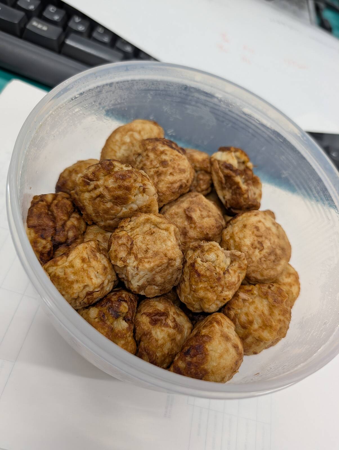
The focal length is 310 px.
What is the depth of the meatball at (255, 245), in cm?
14.6
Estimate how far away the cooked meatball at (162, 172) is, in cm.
15.0
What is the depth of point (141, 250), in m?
0.123
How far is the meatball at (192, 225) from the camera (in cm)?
16.7
